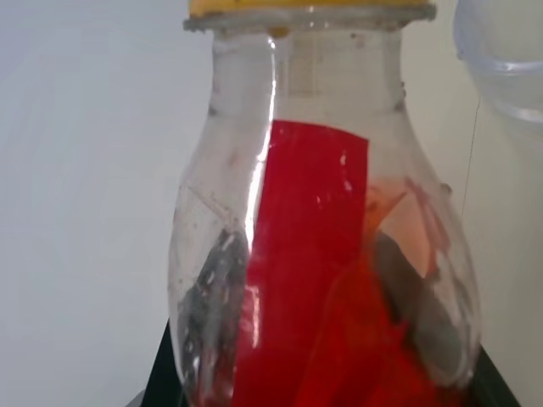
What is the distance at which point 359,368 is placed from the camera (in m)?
0.056

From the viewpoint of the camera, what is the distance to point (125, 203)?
521 mm

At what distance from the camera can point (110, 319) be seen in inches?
21.01

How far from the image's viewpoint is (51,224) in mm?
498

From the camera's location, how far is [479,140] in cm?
24.4

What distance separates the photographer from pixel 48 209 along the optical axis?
1.620 feet

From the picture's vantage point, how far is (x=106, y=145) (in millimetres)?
499
